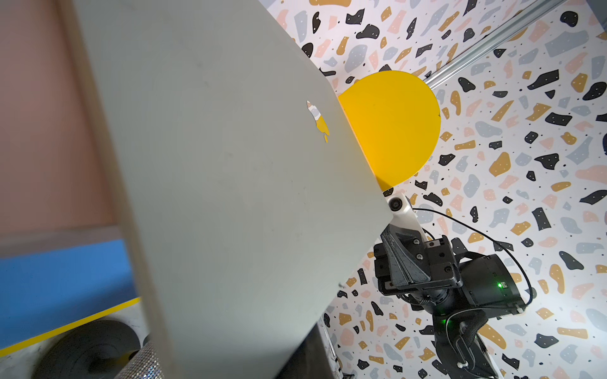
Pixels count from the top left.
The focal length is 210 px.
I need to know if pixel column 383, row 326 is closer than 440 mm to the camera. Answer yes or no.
no
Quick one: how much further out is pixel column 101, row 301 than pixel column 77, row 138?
The camera's distance to pixel column 101, row 301 is greater than its distance to pixel column 77, row 138 by 190 mm.
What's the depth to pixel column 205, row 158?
The distance between the lens and pixel column 205, row 158 is 59 mm.
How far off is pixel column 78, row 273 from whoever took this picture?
The z-distance from the camera to pixel column 78, row 273 is 228 mm.
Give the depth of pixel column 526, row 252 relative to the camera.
From where the picture was taken, pixel column 526, row 252 is about 551 mm away.
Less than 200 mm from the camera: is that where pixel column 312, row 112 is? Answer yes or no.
yes
